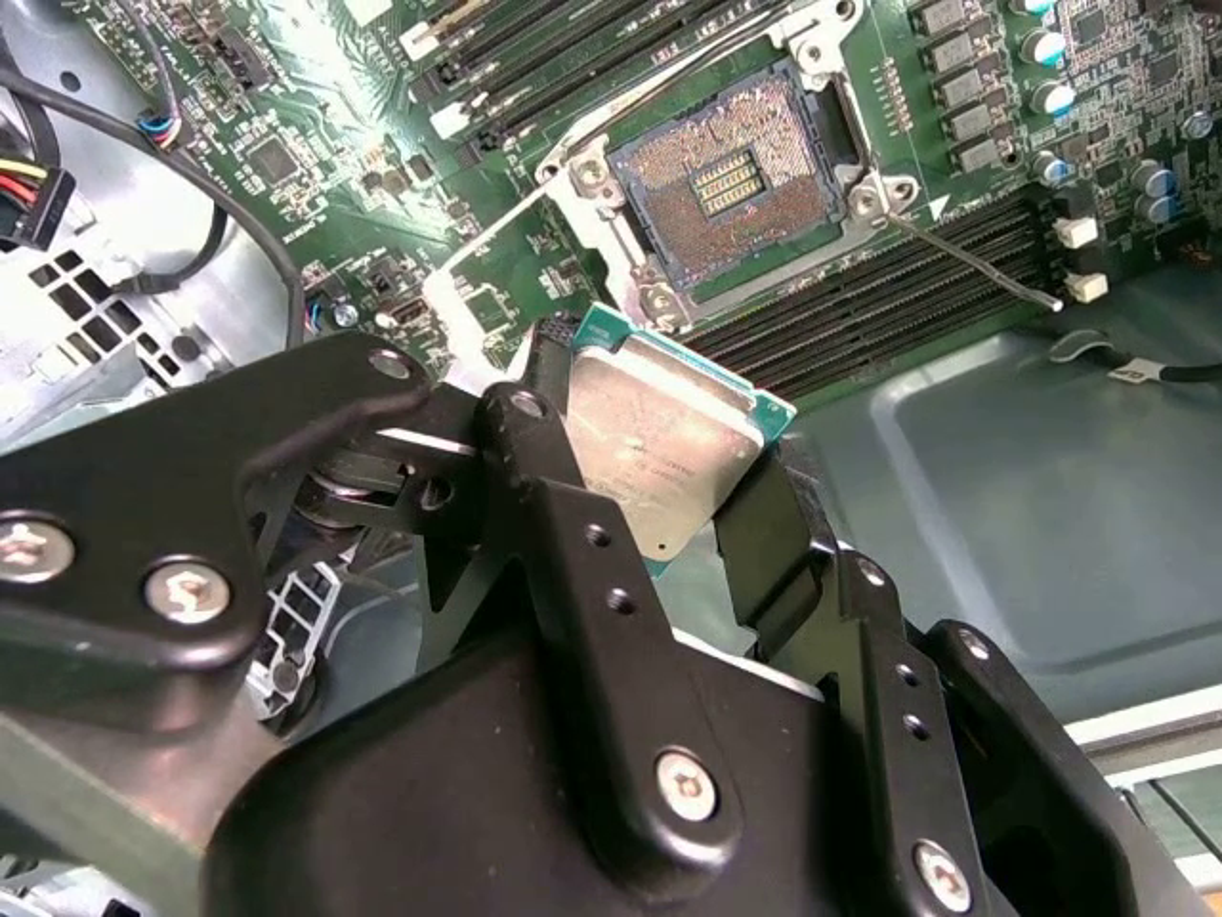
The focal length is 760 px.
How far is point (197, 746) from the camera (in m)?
0.06
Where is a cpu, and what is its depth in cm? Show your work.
Position in the image: (659, 457)
Edge pixels: (572, 357), (731, 491)
Span in the image = √((731 − 572)² + (491 − 357)²) = 208 px
True span ≈ 4.2 cm
Distance = focal length × true span / span in the image = 760 × 4.2 / 208 = 15.3 cm
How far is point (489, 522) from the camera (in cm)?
10.4
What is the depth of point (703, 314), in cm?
25.7
